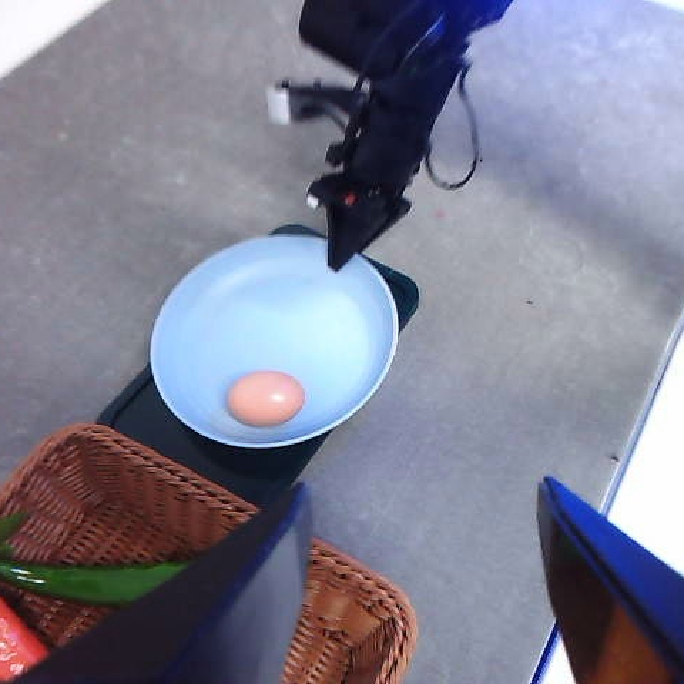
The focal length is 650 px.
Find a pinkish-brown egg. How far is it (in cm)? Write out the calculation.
Position in the image: (265, 396)
Edges: (227, 399), (304, 399)
Apparent size = 304 - 227 = 77 px
Physical size ≈ 5.9 cm
Depth = focal length × physical size / apparent size = 650 × 5.9 / 77 = 49.8 cm
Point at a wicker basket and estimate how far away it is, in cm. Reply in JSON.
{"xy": [365, 606], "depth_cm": 41.9}
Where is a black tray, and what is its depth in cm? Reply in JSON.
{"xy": [406, 294], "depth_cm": 60.6}
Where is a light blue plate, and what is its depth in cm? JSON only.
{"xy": [274, 307], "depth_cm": 59.2}
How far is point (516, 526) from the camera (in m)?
0.50
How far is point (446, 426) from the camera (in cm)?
54.0
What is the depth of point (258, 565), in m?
0.09
